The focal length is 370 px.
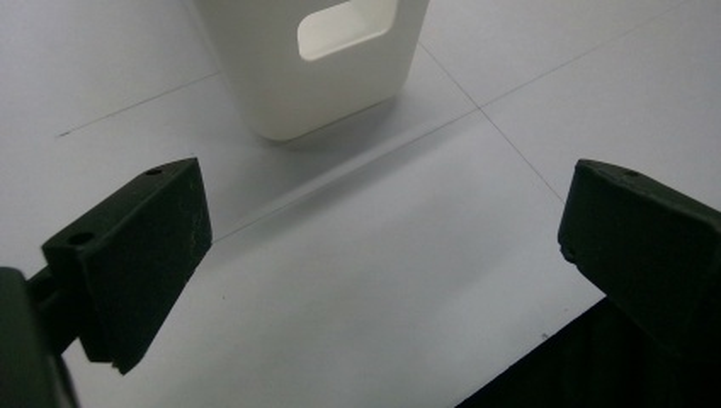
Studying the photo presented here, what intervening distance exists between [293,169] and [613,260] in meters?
0.136

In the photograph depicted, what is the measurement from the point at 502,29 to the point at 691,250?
0.667ft

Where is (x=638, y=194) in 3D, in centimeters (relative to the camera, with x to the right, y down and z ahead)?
(5.3, -0.2, 7.0)

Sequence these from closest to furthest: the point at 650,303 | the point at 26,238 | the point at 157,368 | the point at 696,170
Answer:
the point at 650,303 → the point at 157,368 → the point at 26,238 → the point at 696,170

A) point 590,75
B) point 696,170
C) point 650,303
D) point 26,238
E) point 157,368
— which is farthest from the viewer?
point 590,75

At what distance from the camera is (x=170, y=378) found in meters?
0.138

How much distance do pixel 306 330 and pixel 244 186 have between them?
0.073 metres

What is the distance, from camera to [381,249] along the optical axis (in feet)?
0.534

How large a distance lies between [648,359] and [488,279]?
0.068 meters

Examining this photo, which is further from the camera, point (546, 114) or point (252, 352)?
point (546, 114)

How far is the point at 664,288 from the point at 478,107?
0.488 ft

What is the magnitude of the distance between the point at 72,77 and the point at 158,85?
0.048 m

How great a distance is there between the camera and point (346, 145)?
0.611 feet

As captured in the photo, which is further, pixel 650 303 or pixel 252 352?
pixel 252 352

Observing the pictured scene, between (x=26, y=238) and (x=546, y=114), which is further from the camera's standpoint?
(x=546, y=114)

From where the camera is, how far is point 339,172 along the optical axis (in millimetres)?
179

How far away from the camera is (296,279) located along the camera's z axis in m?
0.156

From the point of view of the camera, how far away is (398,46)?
15.8 centimetres

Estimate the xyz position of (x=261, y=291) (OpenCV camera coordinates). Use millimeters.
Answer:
(-41, 37, 153)

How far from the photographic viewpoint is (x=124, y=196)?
0.072 m

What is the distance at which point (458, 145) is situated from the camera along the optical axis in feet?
0.616

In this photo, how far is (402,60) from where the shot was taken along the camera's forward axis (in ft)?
0.551

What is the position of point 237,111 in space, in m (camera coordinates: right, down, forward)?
(-0.064, -0.048, 0.194)
